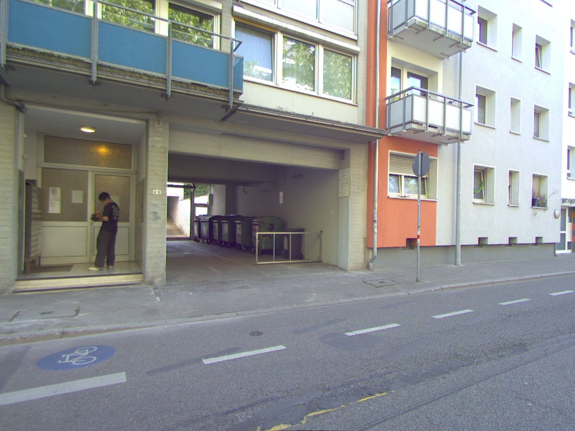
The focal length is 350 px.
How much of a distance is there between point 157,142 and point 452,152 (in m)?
9.26

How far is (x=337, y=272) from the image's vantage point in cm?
947

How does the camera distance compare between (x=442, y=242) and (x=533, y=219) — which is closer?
(x=442, y=242)

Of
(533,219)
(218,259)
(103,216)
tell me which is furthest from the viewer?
(533,219)

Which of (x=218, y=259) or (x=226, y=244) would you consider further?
(x=226, y=244)

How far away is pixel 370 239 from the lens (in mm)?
10118

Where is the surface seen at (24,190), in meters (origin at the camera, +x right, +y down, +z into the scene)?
(-5.25, -0.47, 7.46)

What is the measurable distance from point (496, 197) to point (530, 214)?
2.49m

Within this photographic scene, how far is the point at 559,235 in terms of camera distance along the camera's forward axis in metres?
16.3

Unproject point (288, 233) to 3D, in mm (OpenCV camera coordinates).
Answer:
(53, 571, 11307)

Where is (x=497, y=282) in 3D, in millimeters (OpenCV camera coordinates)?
(5429, 1658, 8790)

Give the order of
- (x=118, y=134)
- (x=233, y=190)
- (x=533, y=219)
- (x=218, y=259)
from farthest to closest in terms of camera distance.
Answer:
1. (x=233, y=190)
2. (x=533, y=219)
3. (x=218, y=259)
4. (x=118, y=134)

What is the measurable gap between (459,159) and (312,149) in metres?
5.52

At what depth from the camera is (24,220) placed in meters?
7.38

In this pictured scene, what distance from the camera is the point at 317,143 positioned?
31.9 ft

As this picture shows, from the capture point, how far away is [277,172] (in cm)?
1460

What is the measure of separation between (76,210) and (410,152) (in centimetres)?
943

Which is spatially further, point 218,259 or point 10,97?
point 218,259

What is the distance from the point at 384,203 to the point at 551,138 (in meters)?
10.0

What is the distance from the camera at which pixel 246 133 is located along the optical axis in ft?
29.1

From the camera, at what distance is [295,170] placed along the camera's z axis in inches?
519

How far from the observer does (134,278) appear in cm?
776

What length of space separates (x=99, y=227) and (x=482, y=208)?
12.1 metres
